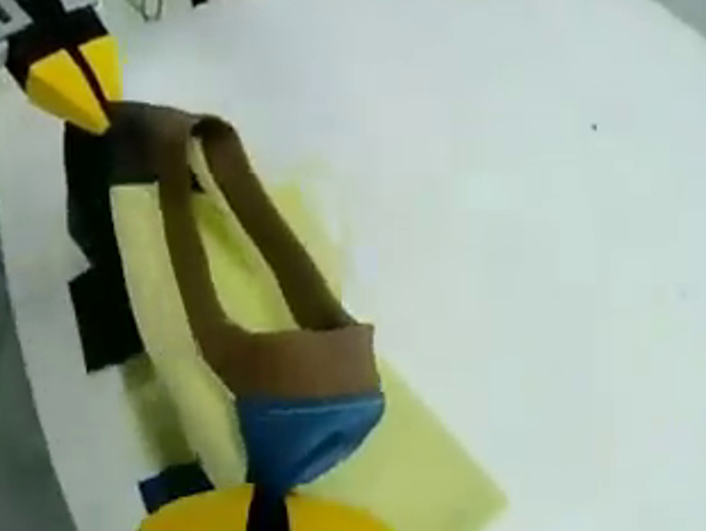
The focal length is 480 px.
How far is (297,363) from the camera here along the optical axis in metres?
0.127

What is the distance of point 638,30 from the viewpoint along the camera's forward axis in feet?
2.171

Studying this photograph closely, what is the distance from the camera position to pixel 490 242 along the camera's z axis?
0.379 m

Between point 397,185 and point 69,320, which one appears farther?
point 397,185

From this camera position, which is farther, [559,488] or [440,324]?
[440,324]

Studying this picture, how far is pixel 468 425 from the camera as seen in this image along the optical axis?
29.8cm

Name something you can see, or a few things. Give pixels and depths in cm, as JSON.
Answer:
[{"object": "yellow garment", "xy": [413, 463], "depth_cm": 28.0}, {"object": "table", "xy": [595, 222], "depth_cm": 40.2}]

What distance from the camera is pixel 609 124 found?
48.8 cm

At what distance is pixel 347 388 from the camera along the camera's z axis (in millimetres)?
128

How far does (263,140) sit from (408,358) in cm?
24.3

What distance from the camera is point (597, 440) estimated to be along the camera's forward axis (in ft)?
0.962

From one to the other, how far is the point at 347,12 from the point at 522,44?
0.783 ft

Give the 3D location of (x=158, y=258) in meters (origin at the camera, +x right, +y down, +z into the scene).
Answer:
(-0.070, -0.003, 0.164)

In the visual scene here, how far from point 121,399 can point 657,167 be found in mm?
563

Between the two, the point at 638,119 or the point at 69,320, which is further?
the point at 638,119

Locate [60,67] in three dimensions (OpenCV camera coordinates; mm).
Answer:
(-133, -96, 182)

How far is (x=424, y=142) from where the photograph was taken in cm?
44.1

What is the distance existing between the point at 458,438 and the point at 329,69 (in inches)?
15.69
